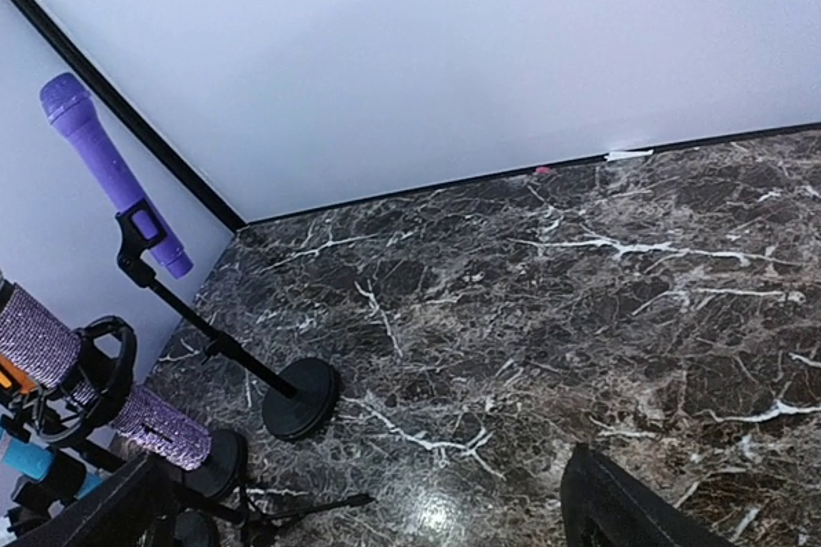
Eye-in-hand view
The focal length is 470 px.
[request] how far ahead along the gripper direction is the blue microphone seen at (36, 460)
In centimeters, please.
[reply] around 15.5 centimeters
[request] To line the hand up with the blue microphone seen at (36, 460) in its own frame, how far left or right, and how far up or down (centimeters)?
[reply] left 31.4 centimeters, down 24.3 centimeters
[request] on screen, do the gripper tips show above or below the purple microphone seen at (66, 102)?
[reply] below
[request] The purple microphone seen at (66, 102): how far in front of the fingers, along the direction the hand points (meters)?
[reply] around 0.307 meters
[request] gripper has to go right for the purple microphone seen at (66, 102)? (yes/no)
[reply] no
